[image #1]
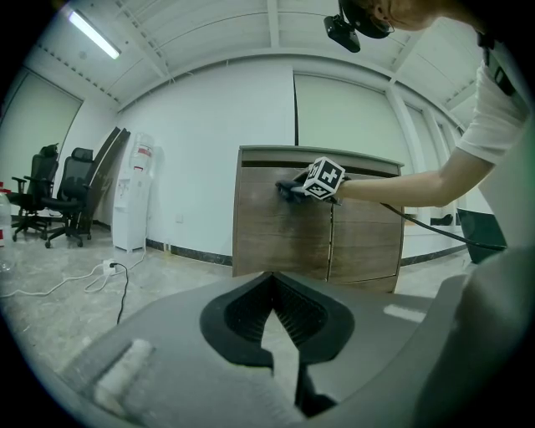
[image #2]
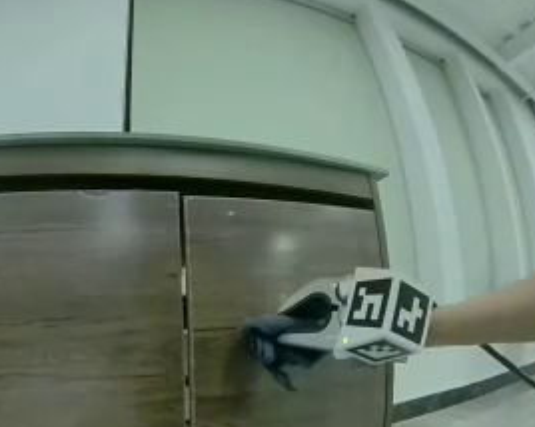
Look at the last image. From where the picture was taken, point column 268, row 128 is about one thousand four hundred eighty-seven millimetres away.
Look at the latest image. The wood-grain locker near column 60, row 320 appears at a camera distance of two hundred ninety-nine millimetres.
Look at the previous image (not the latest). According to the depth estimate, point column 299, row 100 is one thousand two hundred one millimetres from the camera.
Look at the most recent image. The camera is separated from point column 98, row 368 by three hundred two millimetres.
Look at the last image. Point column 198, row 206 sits four hundred forty-one millimetres from the camera.
